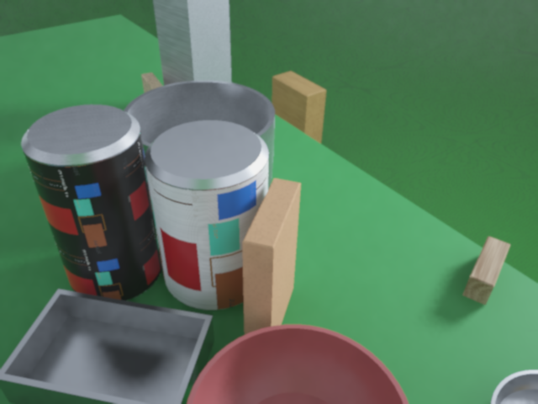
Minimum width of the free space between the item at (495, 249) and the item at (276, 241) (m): 0.121 m
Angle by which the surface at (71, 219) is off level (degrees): 90 degrees
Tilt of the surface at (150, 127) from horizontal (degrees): 89 degrees
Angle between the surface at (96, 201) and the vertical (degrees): 0 degrees
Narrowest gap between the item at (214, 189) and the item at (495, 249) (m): 0.141 m
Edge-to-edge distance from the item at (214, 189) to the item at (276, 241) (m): 0.004 m
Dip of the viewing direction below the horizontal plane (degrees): 38 degrees
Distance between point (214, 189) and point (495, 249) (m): 0.219 m
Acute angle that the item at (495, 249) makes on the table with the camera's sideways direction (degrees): 57 degrees
